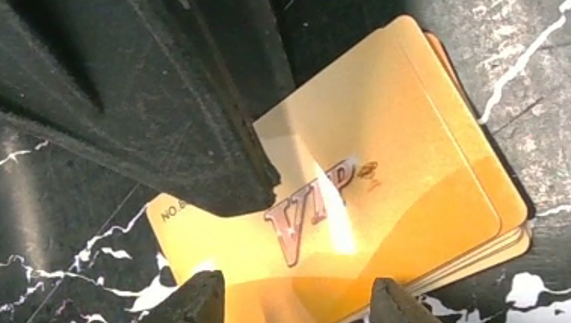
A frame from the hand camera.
Next, the distance between the spot at (544, 157) and the spot at (59, 80). [mm] Answer: 98 mm
Is the spot at (59, 80) farther from the camera than the spot at (340, 89)? True or false? Answer: False
Camera distance of the spot at (391, 234) (mm)? Answer: 149 mm
